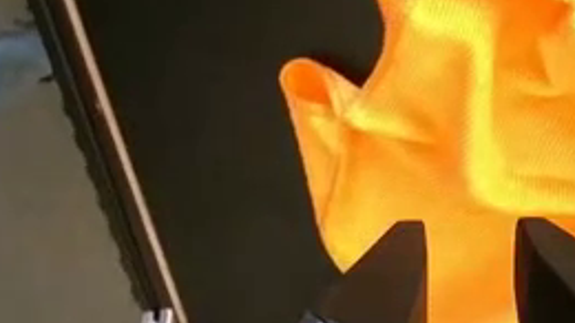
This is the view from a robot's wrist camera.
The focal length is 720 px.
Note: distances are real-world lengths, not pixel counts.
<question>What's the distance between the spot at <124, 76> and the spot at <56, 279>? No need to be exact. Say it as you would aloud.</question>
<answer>one thousand three hundred fifty-two millimetres</answer>
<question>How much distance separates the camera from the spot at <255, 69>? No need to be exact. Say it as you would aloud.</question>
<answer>three hundred fifty-six millimetres</answer>
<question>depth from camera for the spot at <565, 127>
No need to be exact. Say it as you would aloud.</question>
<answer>two hundred seventy-three millimetres</answer>
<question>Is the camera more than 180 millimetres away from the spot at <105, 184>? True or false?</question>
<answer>true</answer>
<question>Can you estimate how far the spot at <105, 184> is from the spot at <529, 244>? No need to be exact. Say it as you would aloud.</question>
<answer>three hundred thirty-eight millimetres</answer>
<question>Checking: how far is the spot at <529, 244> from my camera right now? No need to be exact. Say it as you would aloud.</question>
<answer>ninety-six millimetres</answer>
